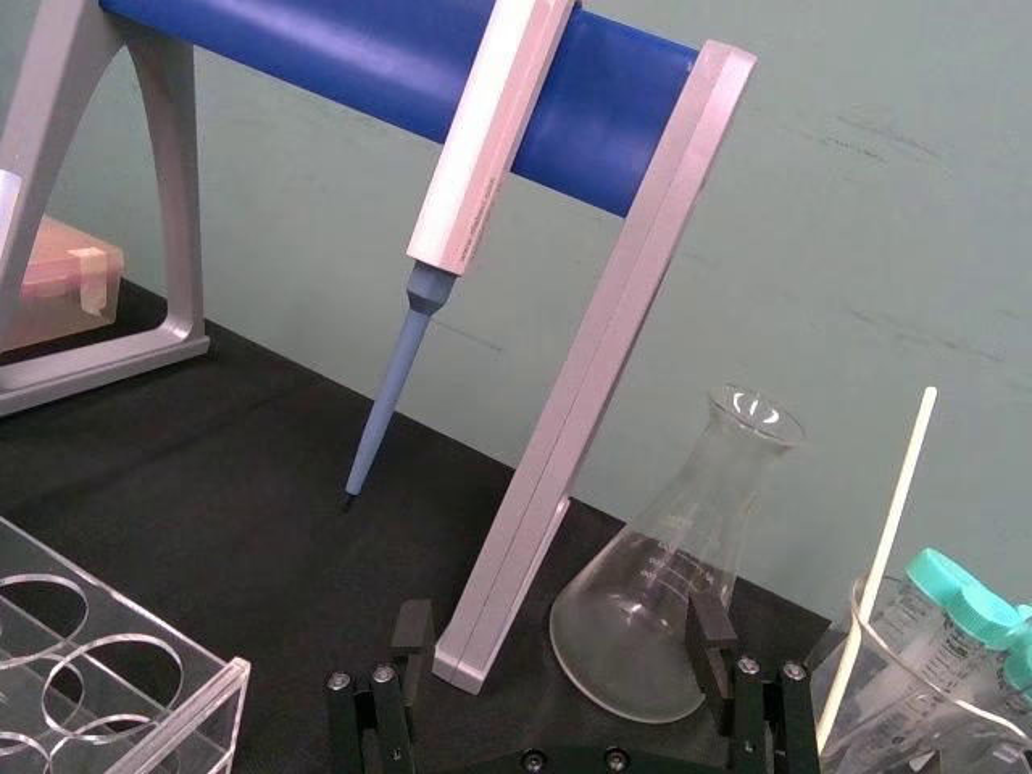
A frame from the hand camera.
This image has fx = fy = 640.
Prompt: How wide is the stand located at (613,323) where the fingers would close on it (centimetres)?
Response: 2.2

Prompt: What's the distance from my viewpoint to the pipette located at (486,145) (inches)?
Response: 8.9

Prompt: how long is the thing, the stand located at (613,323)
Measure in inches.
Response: 11.0

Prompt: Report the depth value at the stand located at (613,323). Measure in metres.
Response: 0.245

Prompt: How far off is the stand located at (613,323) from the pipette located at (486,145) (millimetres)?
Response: 80

